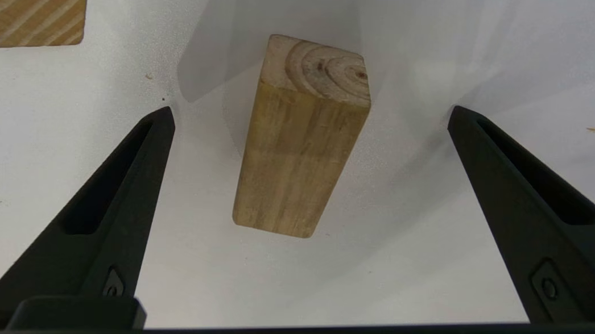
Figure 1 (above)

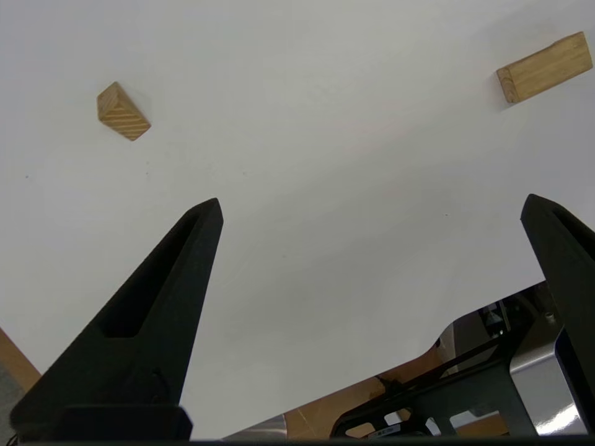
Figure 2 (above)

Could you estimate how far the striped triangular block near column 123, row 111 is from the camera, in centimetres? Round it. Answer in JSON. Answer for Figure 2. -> {"value_cm": 34}
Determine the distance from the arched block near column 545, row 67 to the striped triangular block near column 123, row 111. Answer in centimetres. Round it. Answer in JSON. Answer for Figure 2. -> {"value_cm": 35}
